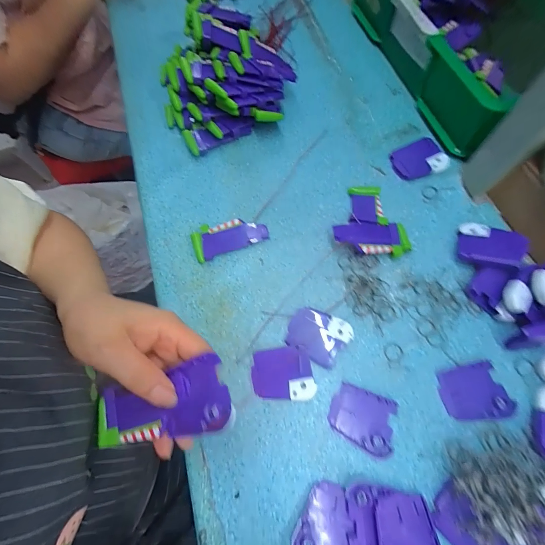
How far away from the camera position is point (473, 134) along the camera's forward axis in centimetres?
33.1

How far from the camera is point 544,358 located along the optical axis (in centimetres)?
27.9

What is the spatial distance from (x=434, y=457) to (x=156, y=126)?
1.726ft

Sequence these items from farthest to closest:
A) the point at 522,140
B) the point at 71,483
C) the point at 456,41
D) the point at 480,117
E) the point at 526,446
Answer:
the point at 456,41 → the point at 480,117 → the point at 522,140 → the point at 526,446 → the point at 71,483

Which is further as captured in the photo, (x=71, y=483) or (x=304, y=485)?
(x=304, y=485)

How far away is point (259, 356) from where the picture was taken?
0.983 feet

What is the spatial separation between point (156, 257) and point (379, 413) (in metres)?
0.297

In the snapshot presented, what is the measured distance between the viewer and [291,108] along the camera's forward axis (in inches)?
16.57

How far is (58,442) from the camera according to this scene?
0.203m

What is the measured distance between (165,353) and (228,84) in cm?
33.2

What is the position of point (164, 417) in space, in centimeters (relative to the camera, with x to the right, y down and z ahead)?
(-7.8, 10.5, 20.7)

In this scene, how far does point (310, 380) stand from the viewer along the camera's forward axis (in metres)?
0.282

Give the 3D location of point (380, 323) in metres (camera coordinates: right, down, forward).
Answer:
(0.117, 0.055, 0.306)

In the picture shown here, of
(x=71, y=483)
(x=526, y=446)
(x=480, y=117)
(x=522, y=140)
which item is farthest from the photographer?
(x=480, y=117)

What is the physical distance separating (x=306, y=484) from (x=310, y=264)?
0.216 metres

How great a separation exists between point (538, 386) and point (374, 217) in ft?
0.755

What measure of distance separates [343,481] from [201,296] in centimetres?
22.9

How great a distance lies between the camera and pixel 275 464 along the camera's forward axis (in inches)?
10.58

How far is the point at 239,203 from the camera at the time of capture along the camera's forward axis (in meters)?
0.368

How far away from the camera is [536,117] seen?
0.855ft

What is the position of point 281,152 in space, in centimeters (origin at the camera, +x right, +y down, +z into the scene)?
(1.2, -16.8, 39.8)

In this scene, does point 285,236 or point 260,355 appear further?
point 285,236

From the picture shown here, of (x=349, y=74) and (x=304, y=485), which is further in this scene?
(x=349, y=74)
